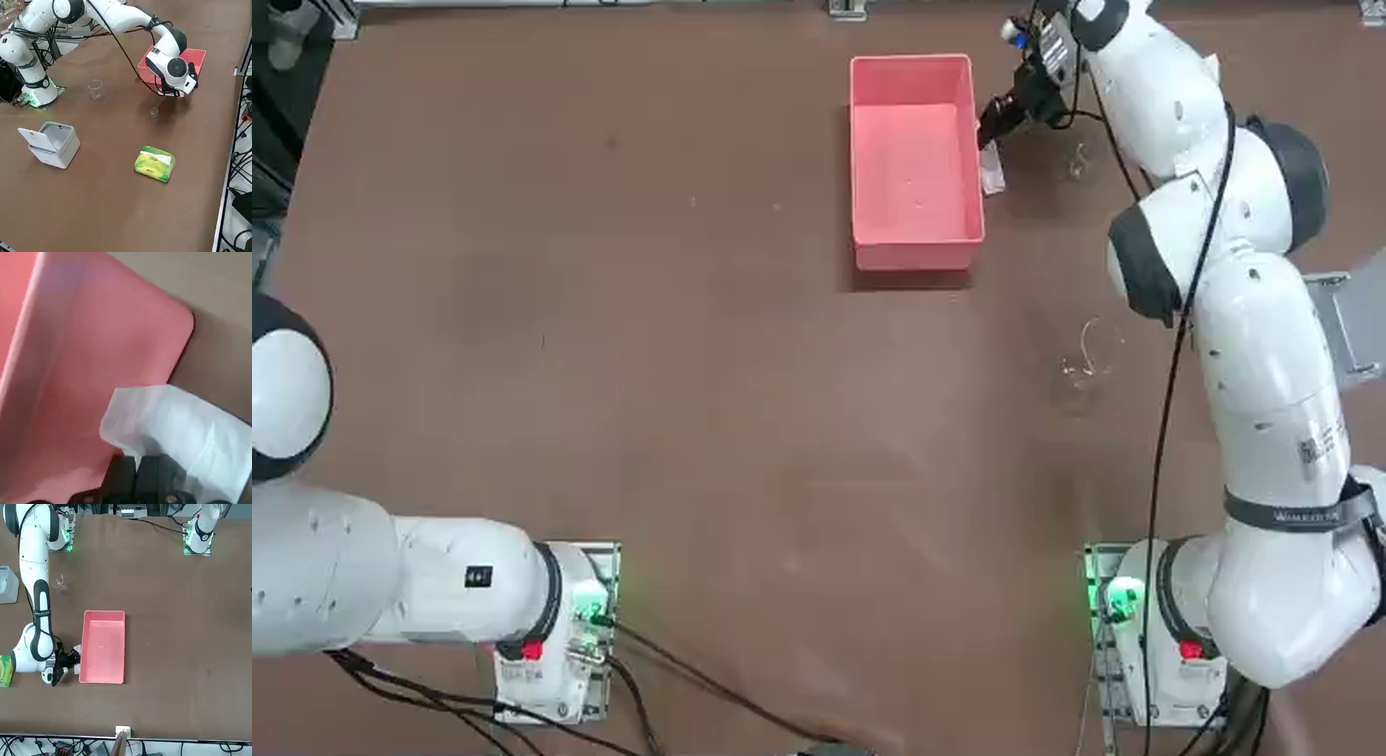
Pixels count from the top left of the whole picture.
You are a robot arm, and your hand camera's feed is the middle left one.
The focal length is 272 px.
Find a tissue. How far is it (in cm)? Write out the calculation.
Position in the image: (190, 434)
Opposite edges: (109, 404), (248, 478)
Apparent size = √((248 − 109)² + (478 − 404)²) = 157 px
True size ≈ 8.3 cm
Distance = focal length × true size ÷ apparent size = 272 × 8.3 ÷ 157 = 14.4 cm
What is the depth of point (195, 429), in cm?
15.6
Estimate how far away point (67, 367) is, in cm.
10.9
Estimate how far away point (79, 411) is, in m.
0.13
